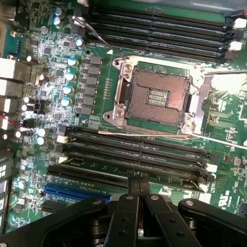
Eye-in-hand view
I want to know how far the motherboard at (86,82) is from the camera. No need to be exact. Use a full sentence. The distance from the camera to the motherboard at (86,82) is 8 inches.
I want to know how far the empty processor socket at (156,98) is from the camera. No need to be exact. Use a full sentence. The distance from the camera to the empty processor socket at (156,98) is 8 inches.
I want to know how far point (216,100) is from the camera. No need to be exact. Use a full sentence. The distance from the camera to point (216,100) is 8 inches.
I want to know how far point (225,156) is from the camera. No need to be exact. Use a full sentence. The distance from the camera to point (225,156) is 8 inches.
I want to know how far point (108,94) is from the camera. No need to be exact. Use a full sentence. The distance from the camera to point (108,94) is 8 inches.
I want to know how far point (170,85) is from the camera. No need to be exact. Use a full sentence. The distance from the camera to point (170,85) is 8 inches.
